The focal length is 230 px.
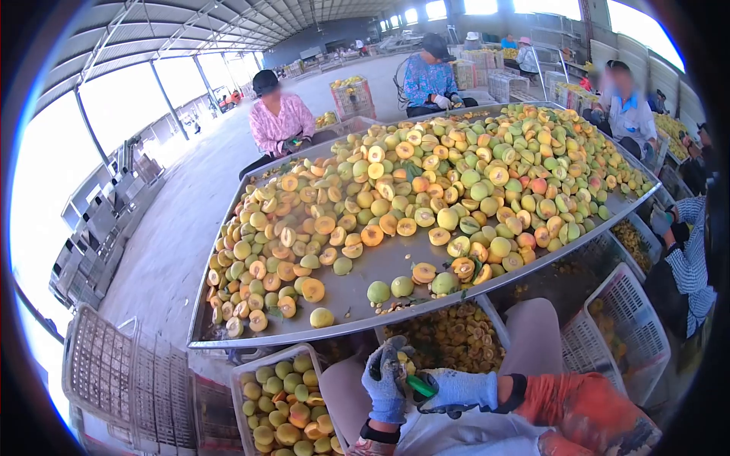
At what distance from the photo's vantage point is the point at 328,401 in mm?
430

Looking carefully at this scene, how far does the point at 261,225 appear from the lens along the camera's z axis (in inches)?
30.17

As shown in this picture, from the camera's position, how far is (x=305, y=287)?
2.027 ft

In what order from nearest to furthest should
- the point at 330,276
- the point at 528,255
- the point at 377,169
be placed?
the point at 528,255 → the point at 330,276 → the point at 377,169

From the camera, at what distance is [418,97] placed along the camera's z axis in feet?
4.812

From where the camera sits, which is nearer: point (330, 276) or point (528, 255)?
point (528, 255)

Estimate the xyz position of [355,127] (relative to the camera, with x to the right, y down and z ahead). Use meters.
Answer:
(-0.107, -0.918, 1.875)

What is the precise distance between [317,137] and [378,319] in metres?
1.246

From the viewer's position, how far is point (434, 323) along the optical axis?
0.699 m

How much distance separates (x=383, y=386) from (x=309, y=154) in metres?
1.301

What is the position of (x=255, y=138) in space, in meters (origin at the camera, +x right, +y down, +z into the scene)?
(-0.764, -0.650, 1.360)

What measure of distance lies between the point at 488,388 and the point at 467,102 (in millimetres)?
1829

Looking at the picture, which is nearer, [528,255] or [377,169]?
[528,255]

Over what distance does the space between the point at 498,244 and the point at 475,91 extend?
6.564 feet

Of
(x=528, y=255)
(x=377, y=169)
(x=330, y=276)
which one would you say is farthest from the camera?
(x=377, y=169)

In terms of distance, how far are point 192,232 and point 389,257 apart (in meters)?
2.356

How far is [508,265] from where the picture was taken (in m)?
0.524

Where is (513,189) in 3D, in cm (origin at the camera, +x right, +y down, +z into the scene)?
(48.7, -14.7, 66.1)

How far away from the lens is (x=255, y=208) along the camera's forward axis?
77.3 centimetres

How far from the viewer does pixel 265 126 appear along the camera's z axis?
1.355 meters

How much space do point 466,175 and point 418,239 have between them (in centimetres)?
29.8

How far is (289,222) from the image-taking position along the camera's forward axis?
823mm
